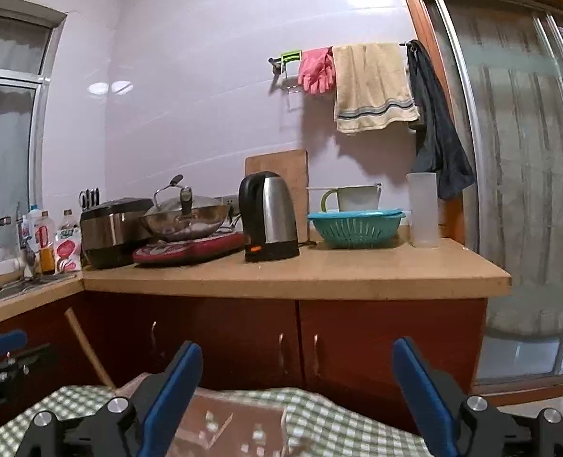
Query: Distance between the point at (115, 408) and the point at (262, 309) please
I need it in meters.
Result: Approximately 0.530 meters.
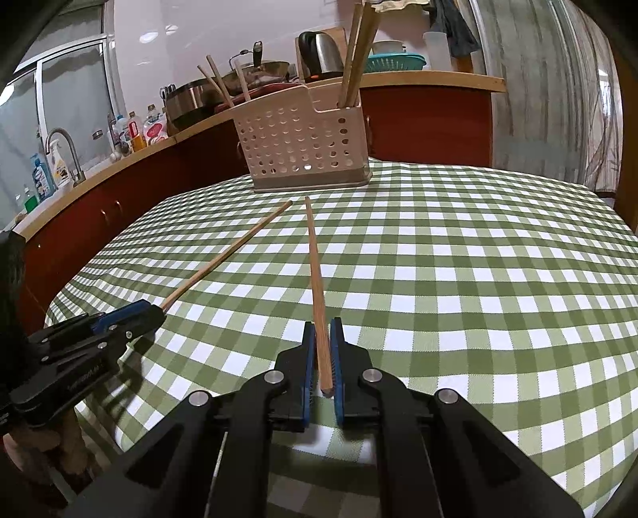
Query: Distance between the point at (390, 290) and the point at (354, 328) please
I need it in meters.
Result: Approximately 0.037 meters.
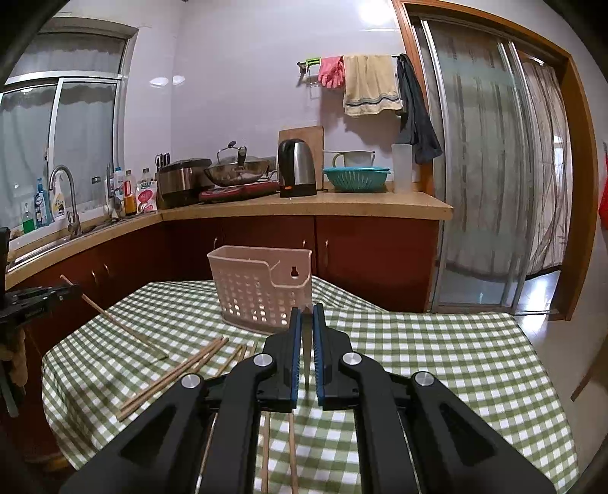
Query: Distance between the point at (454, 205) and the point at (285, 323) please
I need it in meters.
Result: Approximately 1.350 meters.
